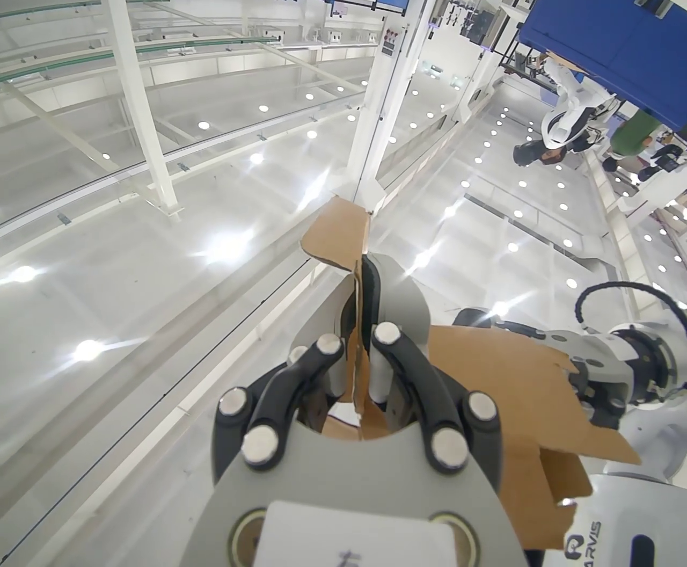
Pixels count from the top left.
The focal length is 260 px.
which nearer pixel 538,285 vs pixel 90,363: pixel 90,363
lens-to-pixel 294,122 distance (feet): 18
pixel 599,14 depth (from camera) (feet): 2
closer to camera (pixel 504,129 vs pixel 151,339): pixel 151,339
